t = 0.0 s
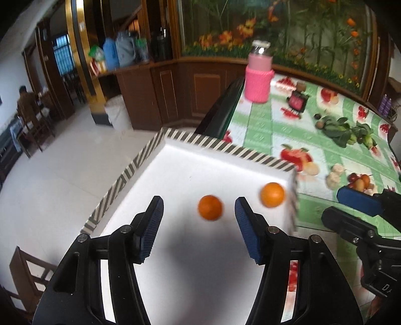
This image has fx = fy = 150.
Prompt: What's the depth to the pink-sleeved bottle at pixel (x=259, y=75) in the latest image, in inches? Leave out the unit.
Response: 13.5

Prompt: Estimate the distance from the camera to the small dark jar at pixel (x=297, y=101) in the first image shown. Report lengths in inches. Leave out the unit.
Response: 14.3

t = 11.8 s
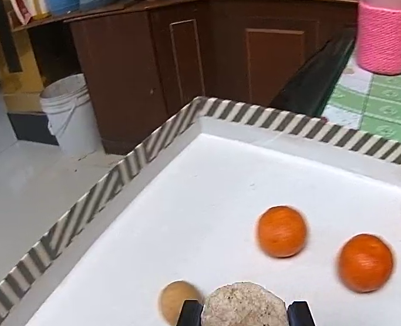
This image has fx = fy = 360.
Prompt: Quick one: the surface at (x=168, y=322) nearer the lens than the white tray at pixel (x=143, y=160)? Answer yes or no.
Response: yes

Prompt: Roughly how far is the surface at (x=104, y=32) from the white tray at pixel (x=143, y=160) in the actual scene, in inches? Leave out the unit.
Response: 51.8

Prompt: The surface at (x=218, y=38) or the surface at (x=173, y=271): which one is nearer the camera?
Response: surface at (x=173, y=271)

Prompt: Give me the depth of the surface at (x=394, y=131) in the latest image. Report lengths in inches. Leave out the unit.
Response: 13.2

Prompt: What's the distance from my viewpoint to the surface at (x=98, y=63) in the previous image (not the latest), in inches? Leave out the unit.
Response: 43.9

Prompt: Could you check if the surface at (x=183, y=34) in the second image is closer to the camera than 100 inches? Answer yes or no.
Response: yes

